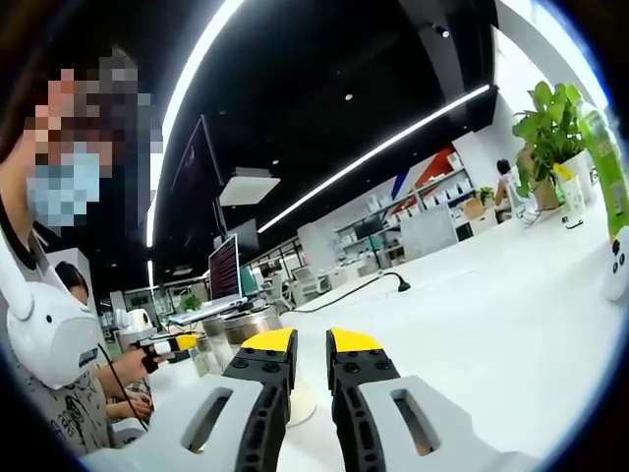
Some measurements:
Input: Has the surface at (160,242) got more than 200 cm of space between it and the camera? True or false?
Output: True
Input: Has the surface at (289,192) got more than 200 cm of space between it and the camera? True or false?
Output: True
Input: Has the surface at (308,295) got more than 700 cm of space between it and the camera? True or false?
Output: False
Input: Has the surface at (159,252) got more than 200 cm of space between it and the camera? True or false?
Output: True
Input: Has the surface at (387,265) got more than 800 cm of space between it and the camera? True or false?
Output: False
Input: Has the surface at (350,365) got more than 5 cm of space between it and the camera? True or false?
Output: True
